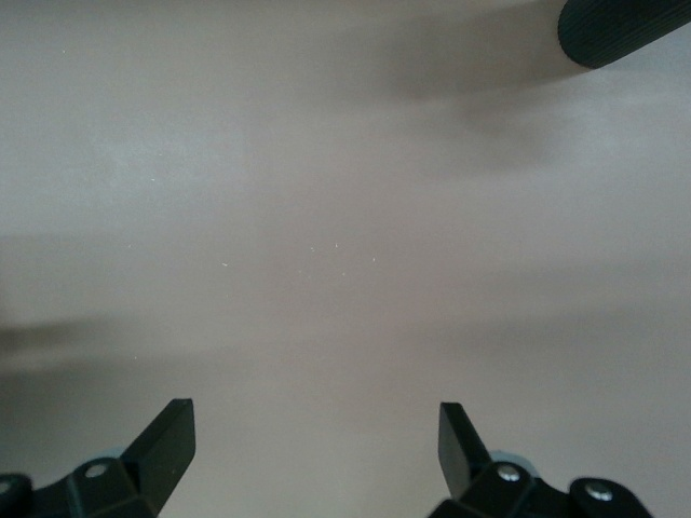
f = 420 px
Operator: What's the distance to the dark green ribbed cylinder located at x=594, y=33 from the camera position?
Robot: 0.440m
